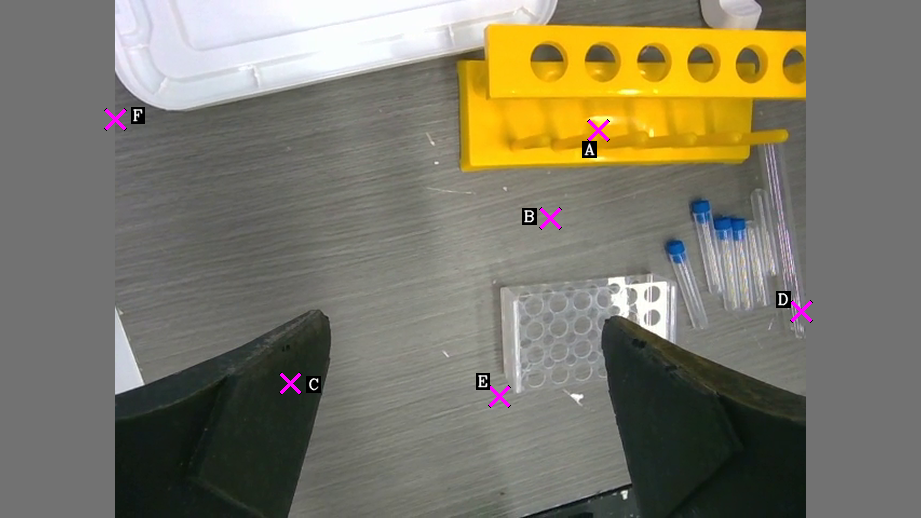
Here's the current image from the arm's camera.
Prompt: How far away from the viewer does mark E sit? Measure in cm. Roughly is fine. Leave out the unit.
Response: 39

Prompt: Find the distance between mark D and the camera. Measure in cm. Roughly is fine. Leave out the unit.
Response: 42

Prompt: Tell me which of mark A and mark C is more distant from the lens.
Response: mark A

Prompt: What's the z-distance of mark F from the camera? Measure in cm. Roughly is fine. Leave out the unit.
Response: 31

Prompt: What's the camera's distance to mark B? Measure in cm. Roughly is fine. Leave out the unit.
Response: 37

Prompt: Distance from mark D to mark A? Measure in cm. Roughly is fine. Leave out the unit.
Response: 26

